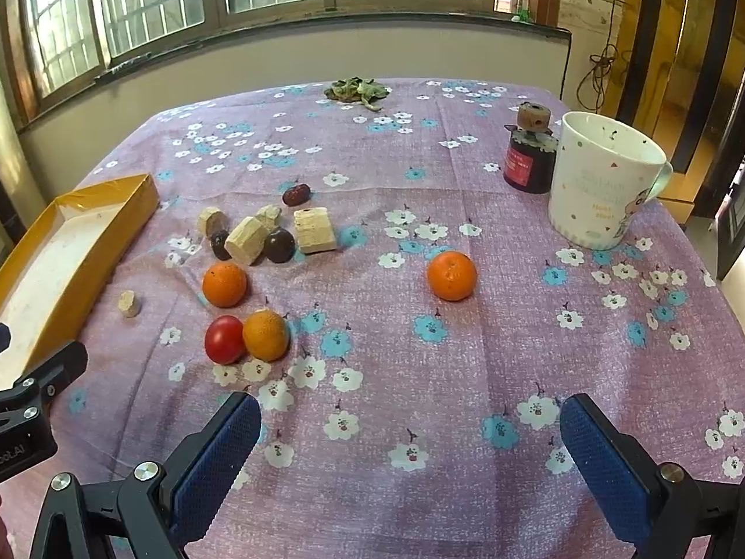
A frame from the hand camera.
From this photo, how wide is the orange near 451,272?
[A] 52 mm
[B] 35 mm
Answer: [B]
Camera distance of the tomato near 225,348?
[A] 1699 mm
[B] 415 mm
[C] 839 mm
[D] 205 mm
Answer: [D]
